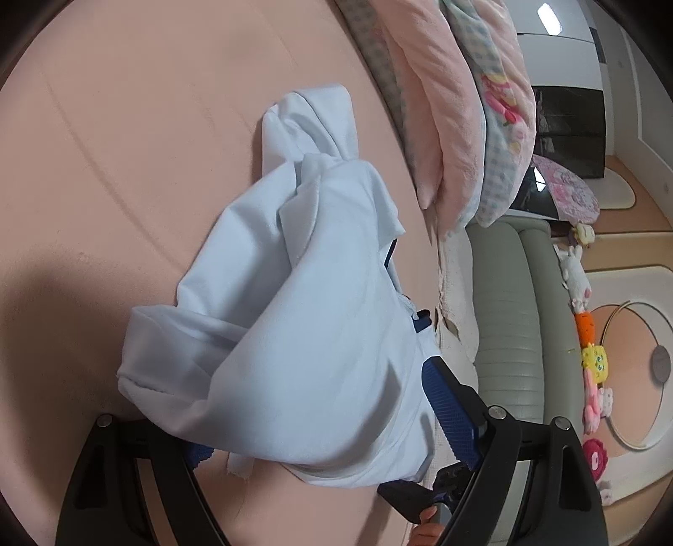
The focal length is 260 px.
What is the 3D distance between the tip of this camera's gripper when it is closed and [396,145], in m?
0.446

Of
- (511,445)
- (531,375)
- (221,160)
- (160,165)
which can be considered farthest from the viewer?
(531,375)

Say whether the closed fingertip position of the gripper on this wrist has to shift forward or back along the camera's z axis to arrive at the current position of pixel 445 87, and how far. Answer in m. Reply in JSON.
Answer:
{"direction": "forward", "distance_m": 0.184}

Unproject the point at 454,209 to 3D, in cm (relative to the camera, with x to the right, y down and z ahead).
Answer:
(26.1, -16.7, 49.5)

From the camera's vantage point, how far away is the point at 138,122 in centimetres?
7.0

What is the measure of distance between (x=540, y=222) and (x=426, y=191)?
3.790ft

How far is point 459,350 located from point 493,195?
39.8 cm

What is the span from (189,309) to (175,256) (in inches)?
0.90

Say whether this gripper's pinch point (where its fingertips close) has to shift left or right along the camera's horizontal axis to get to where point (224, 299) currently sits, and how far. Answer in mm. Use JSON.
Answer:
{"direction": "left", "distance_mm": 45}

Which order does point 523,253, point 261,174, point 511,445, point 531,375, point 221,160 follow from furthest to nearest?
point 523,253, point 531,375, point 261,174, point 221,160, point 511,445

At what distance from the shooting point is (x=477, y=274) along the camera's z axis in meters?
1.054

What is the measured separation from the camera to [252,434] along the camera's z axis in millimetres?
60

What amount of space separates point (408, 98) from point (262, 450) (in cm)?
54.9

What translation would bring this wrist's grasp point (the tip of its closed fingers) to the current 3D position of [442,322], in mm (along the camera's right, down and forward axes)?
(267, 51, 454)

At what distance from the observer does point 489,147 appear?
1.401 ft

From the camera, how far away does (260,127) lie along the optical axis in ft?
0.451

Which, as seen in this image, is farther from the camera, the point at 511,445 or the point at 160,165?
the point at 160,165

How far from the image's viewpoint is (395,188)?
371mm

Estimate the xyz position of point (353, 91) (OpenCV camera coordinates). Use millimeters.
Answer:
(28, -269, 280)

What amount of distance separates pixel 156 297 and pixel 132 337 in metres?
0.021

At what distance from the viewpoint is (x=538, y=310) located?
863 millimetres

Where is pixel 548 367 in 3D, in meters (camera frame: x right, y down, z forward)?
(0.850, 0.317, 0.721)

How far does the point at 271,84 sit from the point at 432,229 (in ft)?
1.960

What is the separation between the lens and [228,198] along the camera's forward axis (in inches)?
4.60

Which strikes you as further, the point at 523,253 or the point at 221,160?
the point at 523,253

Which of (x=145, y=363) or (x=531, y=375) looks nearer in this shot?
(x=145, y=363)

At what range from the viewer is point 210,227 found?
10.8cm
